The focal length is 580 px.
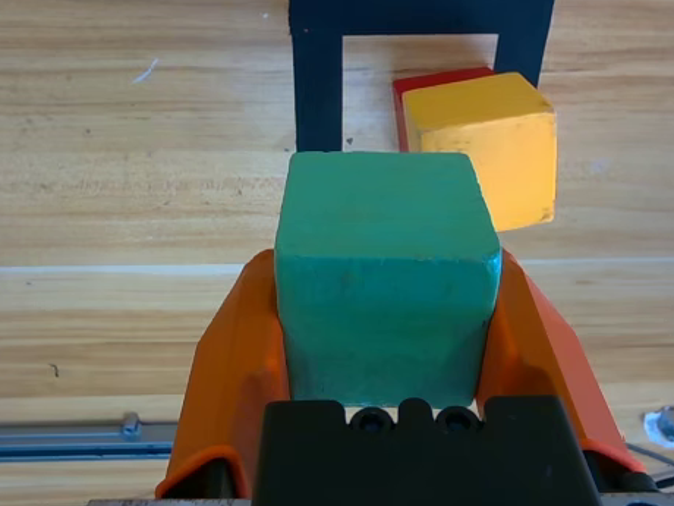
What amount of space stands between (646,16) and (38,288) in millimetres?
301

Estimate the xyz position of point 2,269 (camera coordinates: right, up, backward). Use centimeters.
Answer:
(-16.4, -0.8, -28.1)

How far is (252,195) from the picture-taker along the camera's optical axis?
0.864 ft

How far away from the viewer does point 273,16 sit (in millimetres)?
219

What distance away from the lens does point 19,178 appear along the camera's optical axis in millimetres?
254

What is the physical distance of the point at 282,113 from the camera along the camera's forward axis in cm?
24.2

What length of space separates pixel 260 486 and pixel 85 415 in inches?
12.34

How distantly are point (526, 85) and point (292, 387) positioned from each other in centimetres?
12.0

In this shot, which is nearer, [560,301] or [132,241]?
[132,241]

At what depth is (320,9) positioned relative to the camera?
21.8cm

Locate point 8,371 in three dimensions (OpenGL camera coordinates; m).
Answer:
(-0.182, -0.066, -0.320)

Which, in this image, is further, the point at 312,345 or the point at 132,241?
the point at 132,241

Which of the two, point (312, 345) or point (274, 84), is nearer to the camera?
point (312, 345)

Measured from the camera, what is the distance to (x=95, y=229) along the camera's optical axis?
0.27 meters

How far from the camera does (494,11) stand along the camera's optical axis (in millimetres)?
221

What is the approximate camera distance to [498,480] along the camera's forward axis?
69 mm

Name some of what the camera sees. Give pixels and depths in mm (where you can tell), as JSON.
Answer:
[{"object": "yellow cube", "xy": [485, 147], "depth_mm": 168}, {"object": "red cube", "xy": [424, 82]}, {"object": "green cube", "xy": [380, 275], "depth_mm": 107}]

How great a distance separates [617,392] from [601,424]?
29.3 centimetres
